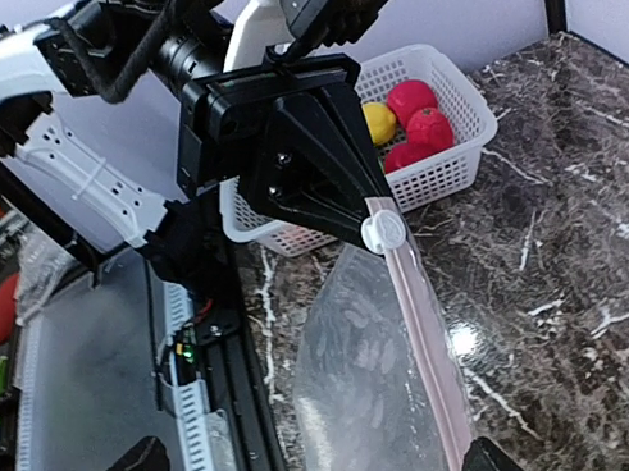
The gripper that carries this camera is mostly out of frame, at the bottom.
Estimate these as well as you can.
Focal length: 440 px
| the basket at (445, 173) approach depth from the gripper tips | 42 cm |
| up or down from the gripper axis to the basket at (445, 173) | Down |
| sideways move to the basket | Right: 15 cm |
